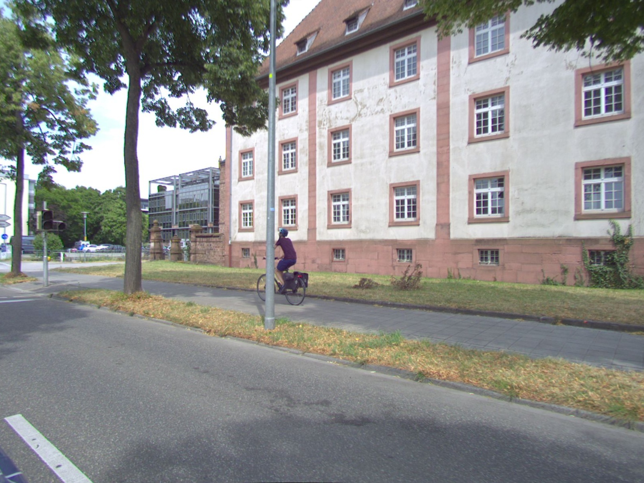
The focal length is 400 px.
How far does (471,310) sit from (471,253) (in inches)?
370

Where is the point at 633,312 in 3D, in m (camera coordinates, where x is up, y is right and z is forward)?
(-1.25, 5.68, 7.69)

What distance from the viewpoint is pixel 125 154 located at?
10635 mm

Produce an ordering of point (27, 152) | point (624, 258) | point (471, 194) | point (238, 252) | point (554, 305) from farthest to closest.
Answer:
point (238, 252)
point (27, 152)
point (471, 194)
point (624, 258)
point (554, 305)

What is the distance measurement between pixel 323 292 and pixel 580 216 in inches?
403

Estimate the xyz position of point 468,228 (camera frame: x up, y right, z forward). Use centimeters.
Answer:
(55, 617, 1735)

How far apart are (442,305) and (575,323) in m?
2.40

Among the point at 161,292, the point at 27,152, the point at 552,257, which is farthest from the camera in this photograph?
the point at 27,152

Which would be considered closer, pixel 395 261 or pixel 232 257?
pixel 395 261

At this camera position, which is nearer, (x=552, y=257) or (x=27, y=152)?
(x=552, y=257)

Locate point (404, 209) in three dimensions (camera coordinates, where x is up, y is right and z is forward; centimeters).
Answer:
(177, 476, 2359)

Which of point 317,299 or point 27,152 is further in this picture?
point 27,152

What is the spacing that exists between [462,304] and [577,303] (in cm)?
231

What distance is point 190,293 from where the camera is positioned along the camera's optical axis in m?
12.1

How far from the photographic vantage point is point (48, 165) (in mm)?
19653

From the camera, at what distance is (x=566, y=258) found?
15.2 metres

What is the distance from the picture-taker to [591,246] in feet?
48.5

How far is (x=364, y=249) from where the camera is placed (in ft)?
67.0

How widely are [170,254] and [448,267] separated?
22.1 m

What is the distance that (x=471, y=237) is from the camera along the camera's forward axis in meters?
17.2

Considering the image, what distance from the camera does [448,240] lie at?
17823mm

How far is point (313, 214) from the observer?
22.6m

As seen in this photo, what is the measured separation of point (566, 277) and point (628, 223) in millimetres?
2580
